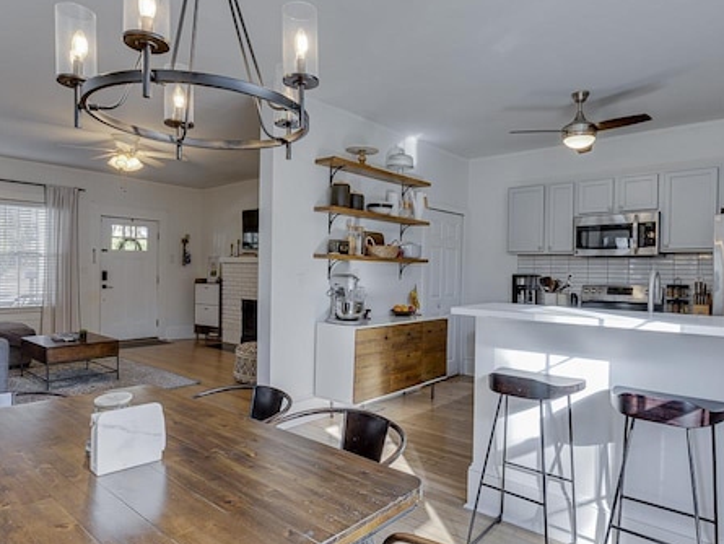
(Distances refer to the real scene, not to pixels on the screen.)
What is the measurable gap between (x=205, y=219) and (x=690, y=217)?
7.61 m

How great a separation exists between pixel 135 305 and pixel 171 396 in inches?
268

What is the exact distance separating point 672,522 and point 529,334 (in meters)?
1.03

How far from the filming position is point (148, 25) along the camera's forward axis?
1.30 metres

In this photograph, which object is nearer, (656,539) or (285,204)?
(656,539)

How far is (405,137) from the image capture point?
5.44 m

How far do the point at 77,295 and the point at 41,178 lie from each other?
1721mm

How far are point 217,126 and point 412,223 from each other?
2302mm

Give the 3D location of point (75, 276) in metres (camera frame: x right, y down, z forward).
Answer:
(-4.20, 0.08, 7.45)

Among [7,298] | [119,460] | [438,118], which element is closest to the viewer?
[119,460]

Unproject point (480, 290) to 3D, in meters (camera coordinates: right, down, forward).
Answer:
(1.56, 0.25, 6.30)

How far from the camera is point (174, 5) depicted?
2828 millimetres

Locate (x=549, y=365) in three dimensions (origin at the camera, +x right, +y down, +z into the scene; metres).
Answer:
(0.96, 0.48, 2.44)

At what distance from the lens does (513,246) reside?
5.76m

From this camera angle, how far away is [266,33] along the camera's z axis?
3230mm

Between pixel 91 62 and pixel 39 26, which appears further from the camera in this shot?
pixel 39 26

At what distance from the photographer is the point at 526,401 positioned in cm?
249

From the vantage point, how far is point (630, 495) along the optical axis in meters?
2.12

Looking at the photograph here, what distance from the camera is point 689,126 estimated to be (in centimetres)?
473

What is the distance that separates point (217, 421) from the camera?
182cm

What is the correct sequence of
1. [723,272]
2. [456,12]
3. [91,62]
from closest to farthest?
[91,62]
[456,12]
[723,272]

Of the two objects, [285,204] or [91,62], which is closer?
[91,62]

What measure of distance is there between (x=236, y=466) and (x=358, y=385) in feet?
9.01
